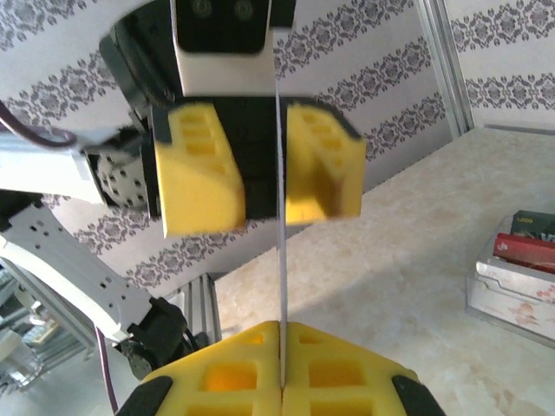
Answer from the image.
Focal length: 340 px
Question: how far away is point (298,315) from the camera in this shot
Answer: Approximately 54.1 cm.

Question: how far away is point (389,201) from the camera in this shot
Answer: Roughly 70.2 cm.

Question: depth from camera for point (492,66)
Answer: It's roughly 69.8 cm from the lens.

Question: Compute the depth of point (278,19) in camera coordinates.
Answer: Maybe 15.9 cm.

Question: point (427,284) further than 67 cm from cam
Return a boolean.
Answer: false

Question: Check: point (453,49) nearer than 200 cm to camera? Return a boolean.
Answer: true

